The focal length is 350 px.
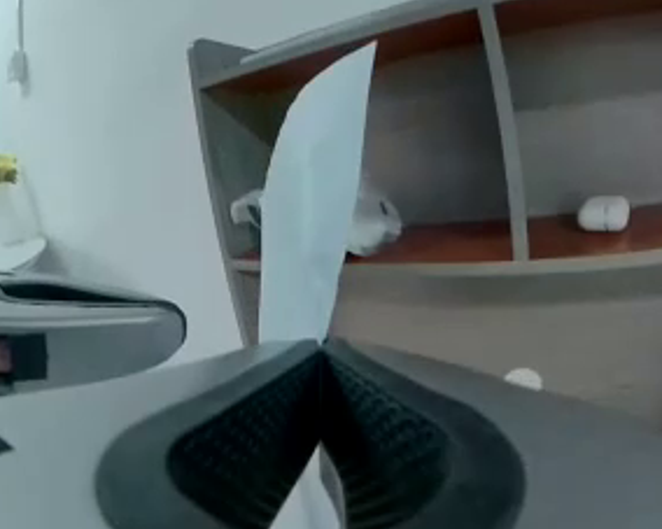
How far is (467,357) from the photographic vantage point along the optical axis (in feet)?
1.532

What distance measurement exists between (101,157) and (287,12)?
58.9cm

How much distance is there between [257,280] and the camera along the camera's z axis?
455 mm

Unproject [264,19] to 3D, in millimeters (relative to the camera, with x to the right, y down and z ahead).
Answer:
(-100, -351, 425)

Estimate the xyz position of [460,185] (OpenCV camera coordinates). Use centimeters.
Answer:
(15.1, -8.7, 38.7)

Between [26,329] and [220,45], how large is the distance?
1.292 feet

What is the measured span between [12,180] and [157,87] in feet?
2.767

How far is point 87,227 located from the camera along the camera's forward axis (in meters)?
0.841

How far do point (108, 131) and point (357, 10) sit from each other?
631mm

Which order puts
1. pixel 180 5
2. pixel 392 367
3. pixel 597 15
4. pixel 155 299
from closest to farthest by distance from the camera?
pixel 392 367 < pixel 155 299 < pixel 597 15 < pixel 180 5

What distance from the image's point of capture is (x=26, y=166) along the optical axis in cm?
95.9

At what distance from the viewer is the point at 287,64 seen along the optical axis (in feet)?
0.994

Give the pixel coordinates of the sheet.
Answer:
[311, 199]

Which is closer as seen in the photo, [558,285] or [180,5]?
[558,285]

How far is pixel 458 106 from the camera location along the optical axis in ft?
1.162

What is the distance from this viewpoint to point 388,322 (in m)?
0.499

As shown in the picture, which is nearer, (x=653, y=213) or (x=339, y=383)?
(x=339, y=383)

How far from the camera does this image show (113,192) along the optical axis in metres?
0.735
